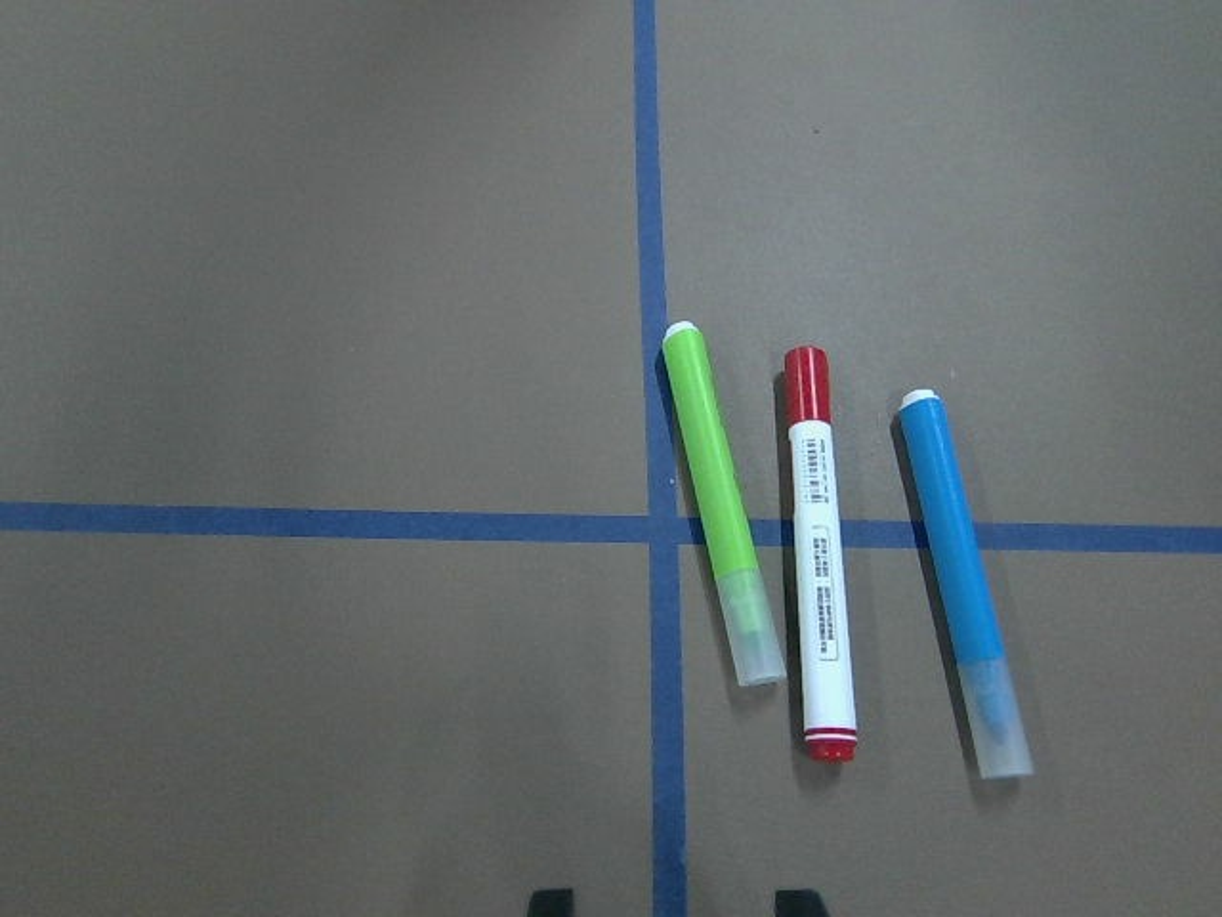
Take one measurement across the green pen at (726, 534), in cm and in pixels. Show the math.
True span ≈ 13.2 cm
Edge pixels: (675, 323), (763, 683)
Span in pixels = √((763 − 675)² + (683 − 323)²) = 371 px
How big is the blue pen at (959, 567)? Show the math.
True span ≈ 13.0 cm
Edge pixels: (920, 391), (1007, 777)
Span in pixels = √((1007 − 920)² + (777 − 391)²) = 396 px
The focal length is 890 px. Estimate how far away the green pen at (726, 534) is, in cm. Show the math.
Distance = focal length × true span / span in pixels = 890 × 13.2 / 371 = 31.7 cm
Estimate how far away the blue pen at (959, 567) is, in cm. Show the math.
Distance = focal length × true span / span in pixels = 890 × 13.0 / 396 = 29.2 cm
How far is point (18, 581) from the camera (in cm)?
28.7
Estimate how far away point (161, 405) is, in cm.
31.5
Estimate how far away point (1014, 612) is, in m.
0.297
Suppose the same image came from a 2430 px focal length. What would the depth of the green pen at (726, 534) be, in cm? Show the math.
Distance = focal length × true span / span in pixels = 2430 × 13.2 / 371 = 86.5 cm
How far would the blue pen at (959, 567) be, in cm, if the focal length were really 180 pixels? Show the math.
Distance = focal length × true span / span in pixels = 180 × 13.0 / 396 = 5.9 cm
